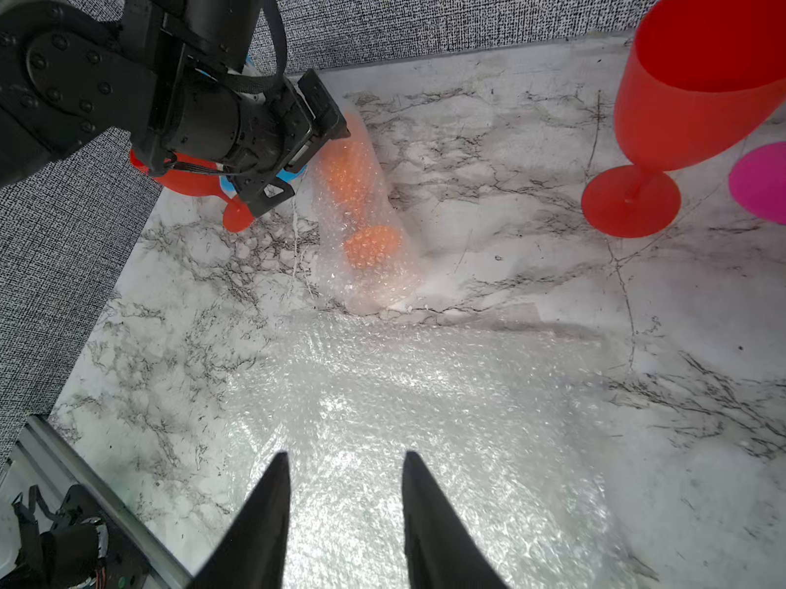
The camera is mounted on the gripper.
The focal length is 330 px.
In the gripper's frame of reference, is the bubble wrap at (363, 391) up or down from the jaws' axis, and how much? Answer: Move 176 mm down.
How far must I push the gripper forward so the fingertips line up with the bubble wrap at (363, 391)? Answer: About 219 mm.
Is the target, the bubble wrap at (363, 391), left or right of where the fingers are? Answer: Right, I think.
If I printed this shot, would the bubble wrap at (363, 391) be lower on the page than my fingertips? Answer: No.
